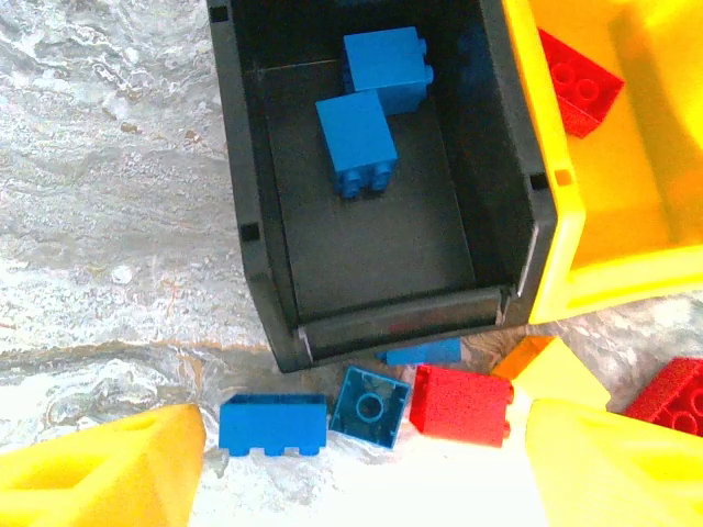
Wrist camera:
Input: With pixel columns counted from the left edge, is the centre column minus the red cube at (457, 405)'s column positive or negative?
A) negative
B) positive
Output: A
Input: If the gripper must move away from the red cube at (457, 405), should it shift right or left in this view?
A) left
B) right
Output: A
